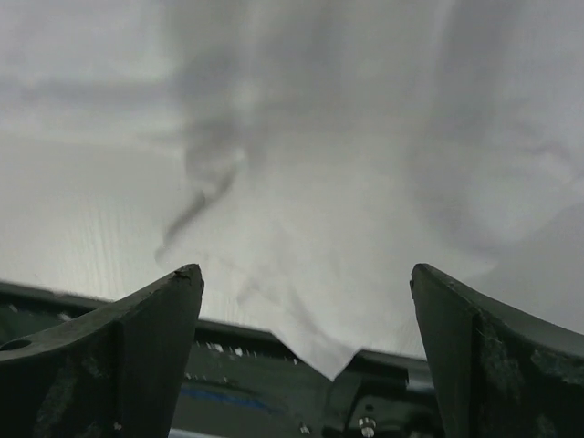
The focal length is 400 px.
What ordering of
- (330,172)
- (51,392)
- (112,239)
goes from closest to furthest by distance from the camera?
(51,392), (330,172), (112,239)

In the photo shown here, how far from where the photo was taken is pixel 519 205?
19.8 centimetres

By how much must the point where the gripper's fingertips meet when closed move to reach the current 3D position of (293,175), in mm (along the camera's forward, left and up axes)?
(55, 5, 42)

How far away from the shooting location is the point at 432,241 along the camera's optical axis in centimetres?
21.5

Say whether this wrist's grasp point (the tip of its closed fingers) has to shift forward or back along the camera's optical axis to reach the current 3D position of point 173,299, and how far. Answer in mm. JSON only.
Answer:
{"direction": "back", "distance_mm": 30}

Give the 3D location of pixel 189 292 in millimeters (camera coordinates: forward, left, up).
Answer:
(134, 34, -25)

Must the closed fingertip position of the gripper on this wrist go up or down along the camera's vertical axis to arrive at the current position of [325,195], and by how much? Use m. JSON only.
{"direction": "up", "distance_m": 0.032}

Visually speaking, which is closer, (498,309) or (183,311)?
(498,309)

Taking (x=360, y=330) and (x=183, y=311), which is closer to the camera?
(x=183, y=311)

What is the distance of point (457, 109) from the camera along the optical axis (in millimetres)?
175

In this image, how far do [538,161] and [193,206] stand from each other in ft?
0.584

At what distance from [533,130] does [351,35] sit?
0.308 ft

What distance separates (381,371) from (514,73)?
209mm

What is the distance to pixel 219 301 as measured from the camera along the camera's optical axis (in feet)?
0.854

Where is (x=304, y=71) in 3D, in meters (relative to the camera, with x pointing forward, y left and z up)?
(0.175, -0.006, 0.065)

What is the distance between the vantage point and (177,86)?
185mm

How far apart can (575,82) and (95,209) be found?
0.818 ft

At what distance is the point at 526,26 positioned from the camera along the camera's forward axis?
0.155 metres

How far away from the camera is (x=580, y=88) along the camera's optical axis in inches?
6.47

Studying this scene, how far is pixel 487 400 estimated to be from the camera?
8.4 centimetres

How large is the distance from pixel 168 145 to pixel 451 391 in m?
0.167

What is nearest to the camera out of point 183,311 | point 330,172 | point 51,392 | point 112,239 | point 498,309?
point 51,392

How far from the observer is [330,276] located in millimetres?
237

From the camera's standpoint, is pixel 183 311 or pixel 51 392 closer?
pixel 51 392

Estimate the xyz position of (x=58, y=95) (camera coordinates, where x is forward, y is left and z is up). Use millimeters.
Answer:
(195, 113, 60)

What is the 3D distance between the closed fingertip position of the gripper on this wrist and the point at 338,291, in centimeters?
10.0
